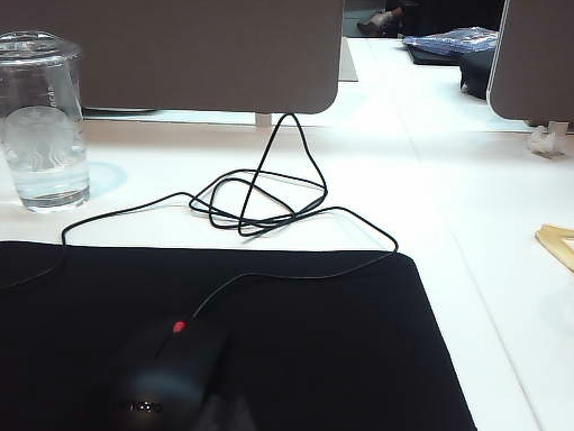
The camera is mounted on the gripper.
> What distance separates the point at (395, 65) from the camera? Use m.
1.089 m.
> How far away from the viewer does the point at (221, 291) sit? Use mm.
375 mm.
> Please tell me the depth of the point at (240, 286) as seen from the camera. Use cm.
38.1 cm.
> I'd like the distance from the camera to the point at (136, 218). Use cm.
48.2 cm.
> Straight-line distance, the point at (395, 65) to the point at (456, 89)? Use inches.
7.9 in.
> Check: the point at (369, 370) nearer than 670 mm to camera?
Yep.
